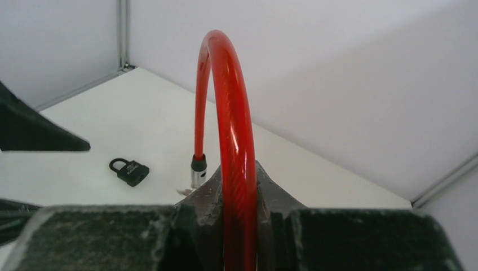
Q1. the black lock at column 132, row 173 how wide
Tell me briefly.
A1. The true width of the black lock at column 132, row 173 is 2 inches.

Q2. What distance is the black lock at column 132, row 173 from the camera at? Tell me briefly.
A2. The black lock at column 132, row 173 is at a depth of 22 inches.

